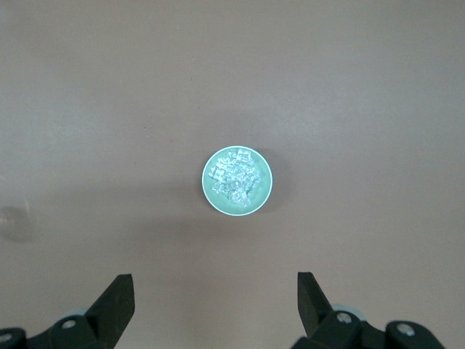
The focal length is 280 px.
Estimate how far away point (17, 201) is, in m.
0.633
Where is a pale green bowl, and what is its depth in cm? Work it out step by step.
Location: (259, 195)
Opposite edges: (202, 180), (272, 180)
Apparent size = 272 - 202 = 70 px
Real size ≈ 13.4 cm
Depth = focal length * real size / apparent size = 280 * 13.4 / 70 = 53.6 cm
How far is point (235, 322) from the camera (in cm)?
62.4
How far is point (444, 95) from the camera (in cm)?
54.0
